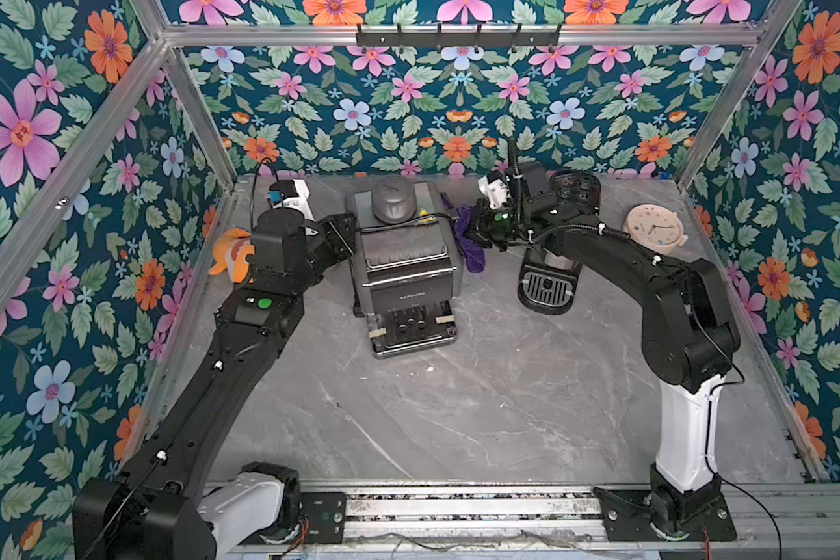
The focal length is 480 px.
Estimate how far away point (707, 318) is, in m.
0.565
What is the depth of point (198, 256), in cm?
113.5
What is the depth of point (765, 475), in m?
0.797
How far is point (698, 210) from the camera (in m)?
1.212
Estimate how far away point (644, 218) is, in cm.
110.9
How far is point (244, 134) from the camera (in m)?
1.163
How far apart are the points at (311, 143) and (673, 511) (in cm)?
101.6
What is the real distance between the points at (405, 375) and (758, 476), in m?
0.619
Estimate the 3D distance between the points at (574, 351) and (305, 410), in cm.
52.1
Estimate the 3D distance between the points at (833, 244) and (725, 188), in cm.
31.3
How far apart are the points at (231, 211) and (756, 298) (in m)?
1.217
